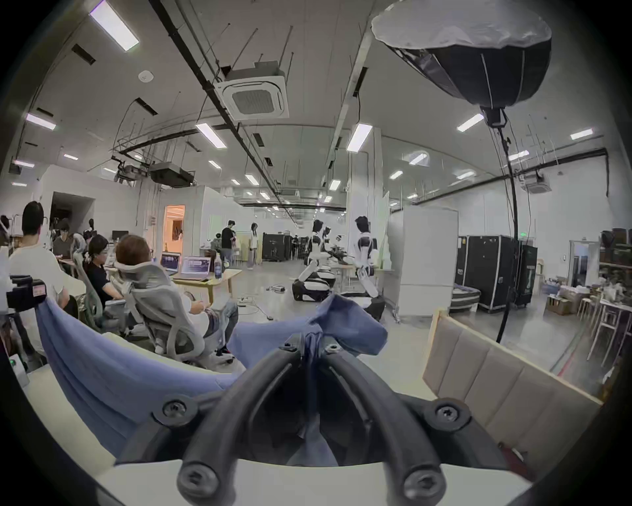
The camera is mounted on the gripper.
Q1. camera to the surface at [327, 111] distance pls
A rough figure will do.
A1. About 423 centimeters from the camera.

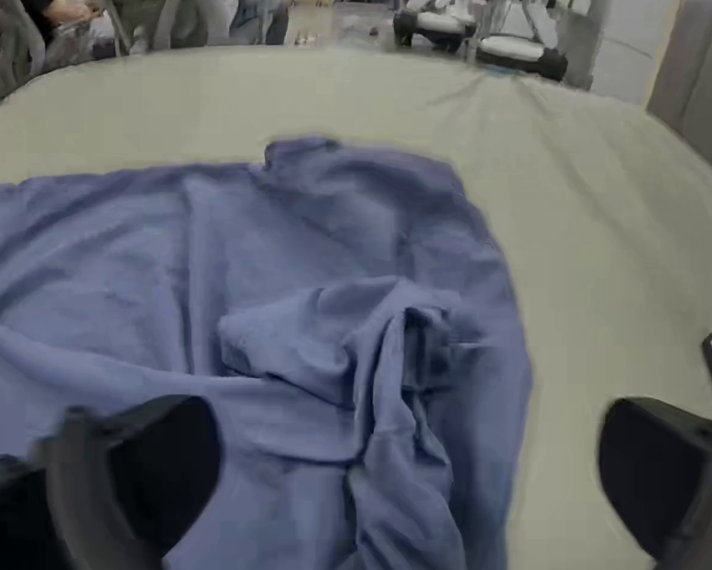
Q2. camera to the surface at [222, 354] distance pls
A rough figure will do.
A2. About 17 centimeters from the camera.

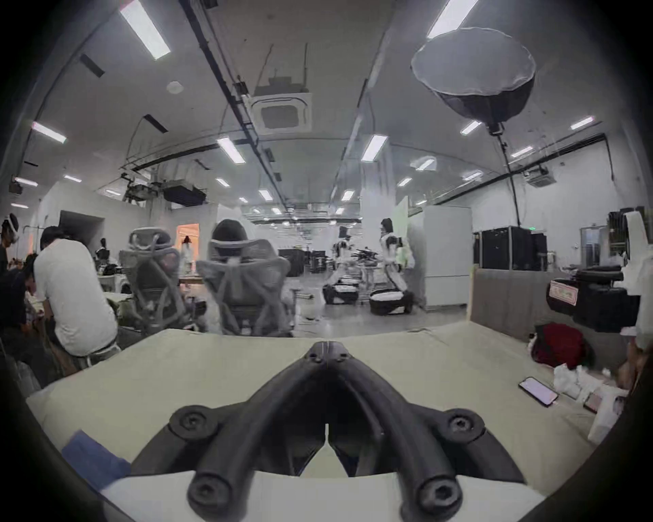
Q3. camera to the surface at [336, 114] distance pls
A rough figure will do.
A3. About 424 centimeters from the camera.

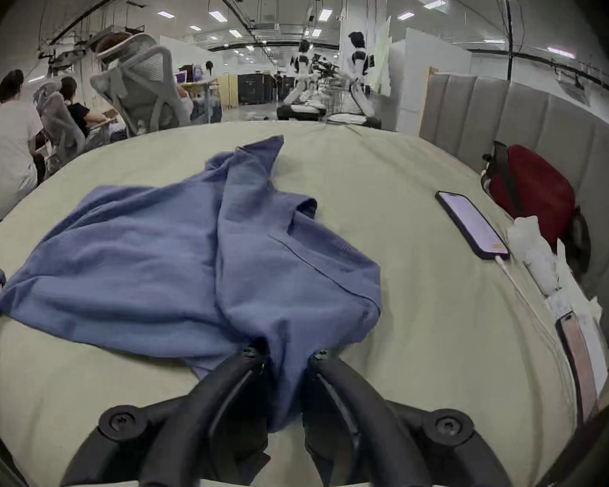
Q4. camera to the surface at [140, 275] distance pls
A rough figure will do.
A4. About 13 centimeters from the camera.

